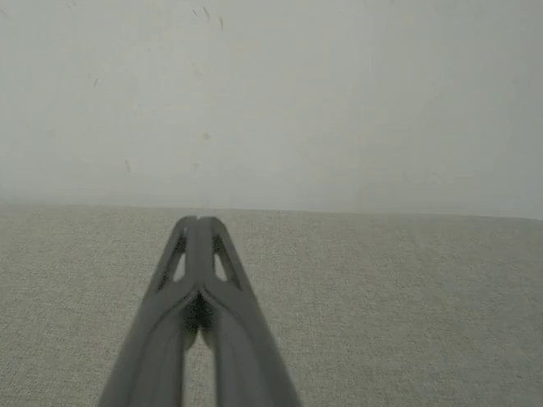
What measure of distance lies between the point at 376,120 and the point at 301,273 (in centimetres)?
33.4

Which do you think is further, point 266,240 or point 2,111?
point 2,111

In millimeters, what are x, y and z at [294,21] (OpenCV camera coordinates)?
(29, -243, 557)

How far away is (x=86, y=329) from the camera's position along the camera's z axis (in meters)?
0.273

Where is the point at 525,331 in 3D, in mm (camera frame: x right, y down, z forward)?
(179, 91, 316)

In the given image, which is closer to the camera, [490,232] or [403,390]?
[403,390]

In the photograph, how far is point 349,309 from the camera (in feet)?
1.052

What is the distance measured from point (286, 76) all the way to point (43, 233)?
1.254 ft

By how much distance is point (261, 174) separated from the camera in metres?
0.641

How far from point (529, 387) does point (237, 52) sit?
0.485 m

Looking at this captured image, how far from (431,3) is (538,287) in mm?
373

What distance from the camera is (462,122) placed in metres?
0.620

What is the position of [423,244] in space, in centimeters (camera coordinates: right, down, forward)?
(14.7, 4.0, 43.0)

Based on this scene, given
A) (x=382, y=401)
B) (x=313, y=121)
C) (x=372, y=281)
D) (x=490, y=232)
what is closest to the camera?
(x=382, y=401)

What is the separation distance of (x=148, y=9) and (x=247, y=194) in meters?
0.304

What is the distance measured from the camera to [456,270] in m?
0.385

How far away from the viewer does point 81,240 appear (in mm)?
397

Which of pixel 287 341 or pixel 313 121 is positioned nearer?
pixel 287 341

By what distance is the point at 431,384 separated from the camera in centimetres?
26.3

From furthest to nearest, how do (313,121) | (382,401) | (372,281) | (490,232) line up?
(313,121) → (490,232) → (372,281) → (382,401)

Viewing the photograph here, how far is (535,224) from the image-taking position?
49.9cm

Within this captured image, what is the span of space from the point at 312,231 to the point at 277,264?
0.270ft

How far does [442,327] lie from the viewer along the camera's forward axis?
311mm
